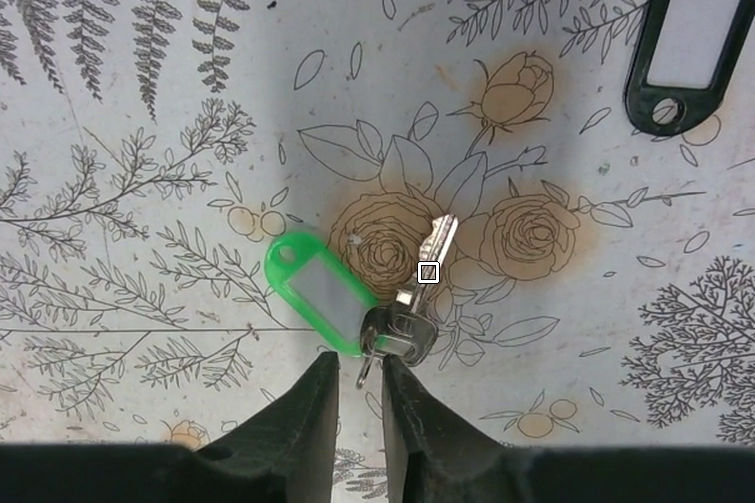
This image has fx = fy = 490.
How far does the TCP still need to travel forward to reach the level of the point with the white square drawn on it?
Approximately 2.2 cm.
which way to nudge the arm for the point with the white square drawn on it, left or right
Right, as far as I can tell.
